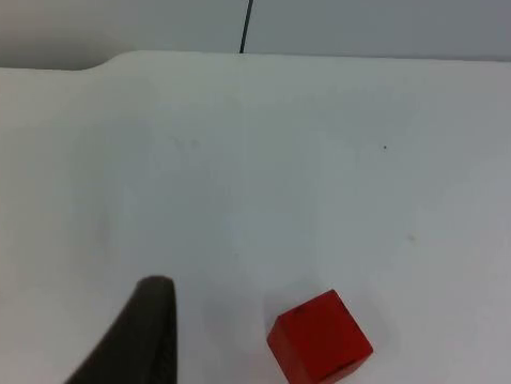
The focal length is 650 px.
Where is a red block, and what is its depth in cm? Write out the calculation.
Location: (318, 338)
Edge pixels: (279, 364), (355, 321)
Span in pixels = √((355 - 279)² + (364 - 321)²) = 87 px
Actual span ≈ 6.5 cm
Distance from the camera = focal length × actual span / span in pixels = 650 × 6.5 / 87 = 48.6 cm
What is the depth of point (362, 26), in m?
0.653
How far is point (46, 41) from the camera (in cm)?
65.1
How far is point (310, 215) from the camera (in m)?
0.569
